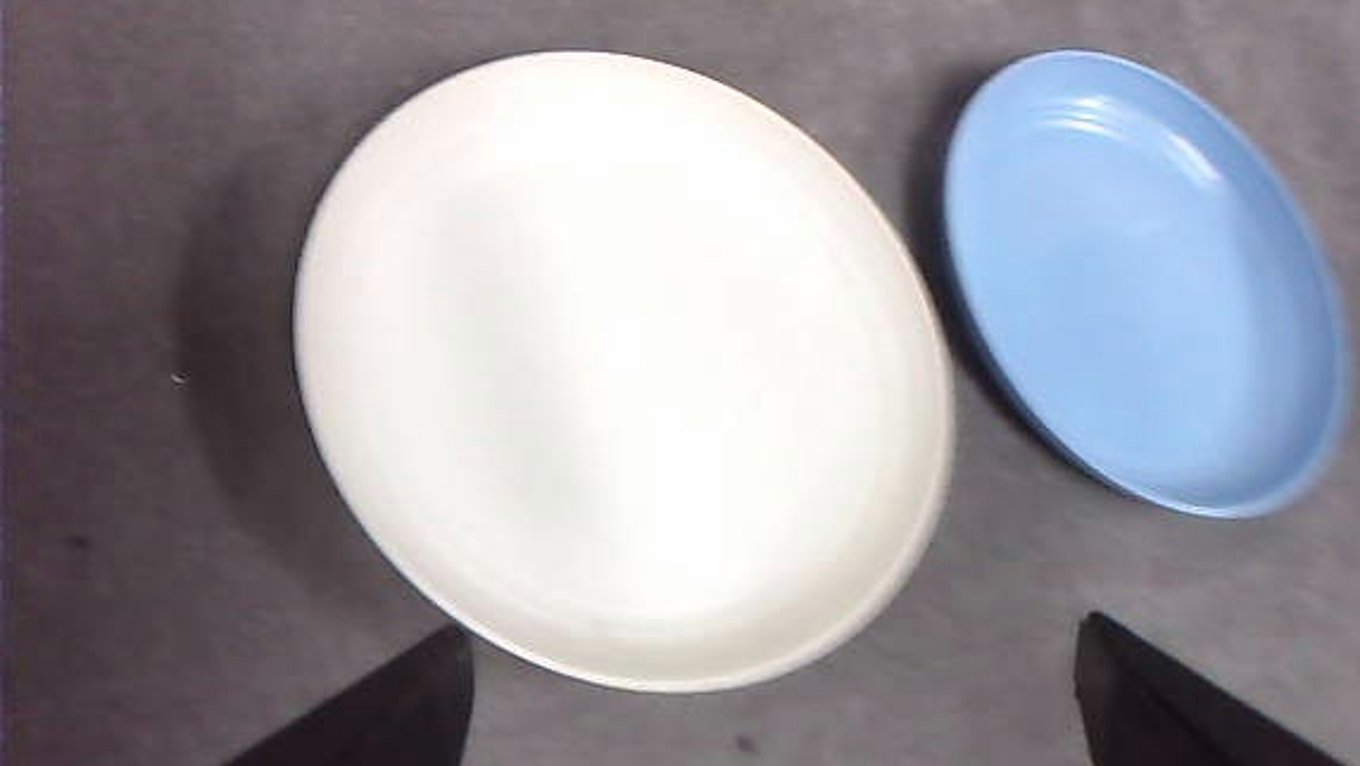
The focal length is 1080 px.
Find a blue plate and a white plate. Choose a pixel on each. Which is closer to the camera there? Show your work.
Blue plate: pixel (1149, 289), depth ~ 46.2 cm
White plate: pixel (621, 353), depth ~ 34.6 cm
Comparison: 34.6 < 46.2
Answer: white plate
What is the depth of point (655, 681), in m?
0.290
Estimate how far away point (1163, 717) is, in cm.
9.7
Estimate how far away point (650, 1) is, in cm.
40.2
